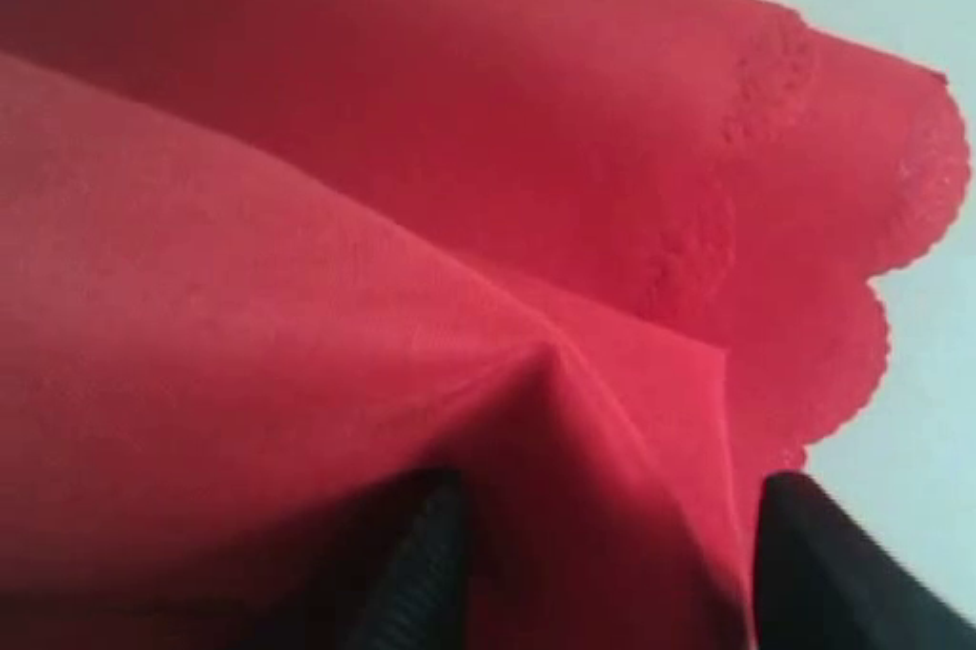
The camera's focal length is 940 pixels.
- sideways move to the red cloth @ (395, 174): left by 3.1cm
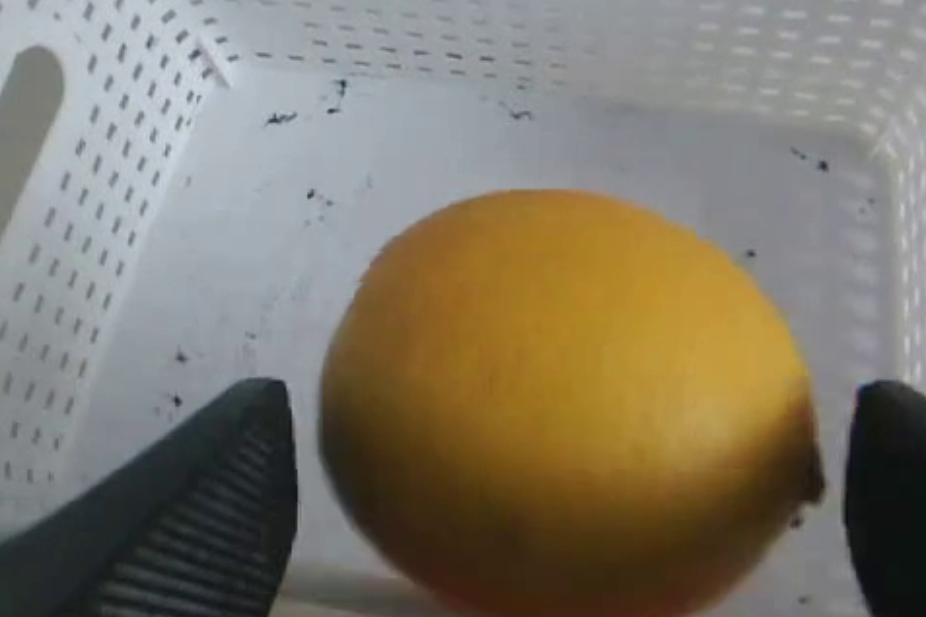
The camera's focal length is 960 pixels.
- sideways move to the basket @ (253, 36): left by 8.7cm
